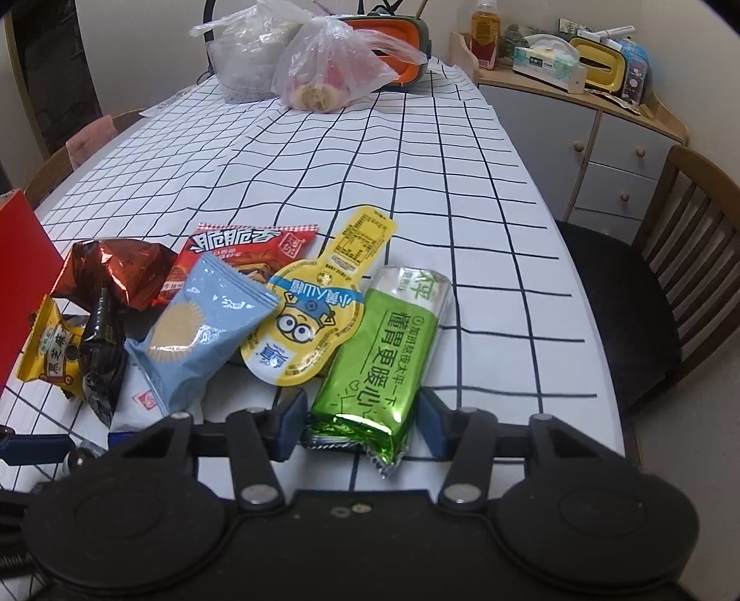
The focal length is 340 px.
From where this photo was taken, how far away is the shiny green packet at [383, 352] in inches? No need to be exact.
6 inches
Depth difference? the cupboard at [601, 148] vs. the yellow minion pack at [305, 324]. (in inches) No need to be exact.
16 inches
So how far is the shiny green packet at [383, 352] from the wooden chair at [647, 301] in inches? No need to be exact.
31 inches
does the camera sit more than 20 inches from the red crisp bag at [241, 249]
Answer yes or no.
no
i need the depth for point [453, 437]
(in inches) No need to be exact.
4 inches
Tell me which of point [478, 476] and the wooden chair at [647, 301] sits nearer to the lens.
point [478, 476]
